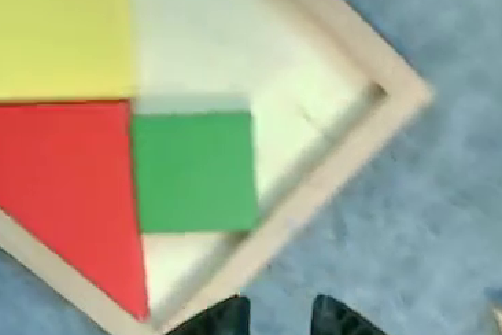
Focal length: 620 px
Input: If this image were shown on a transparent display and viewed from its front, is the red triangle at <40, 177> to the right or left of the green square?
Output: left
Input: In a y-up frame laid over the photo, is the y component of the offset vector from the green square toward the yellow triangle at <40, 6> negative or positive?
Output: positive
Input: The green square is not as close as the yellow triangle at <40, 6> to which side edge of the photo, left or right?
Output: left
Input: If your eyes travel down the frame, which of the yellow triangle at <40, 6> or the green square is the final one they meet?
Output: the green square
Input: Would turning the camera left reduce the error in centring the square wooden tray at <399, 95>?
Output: no
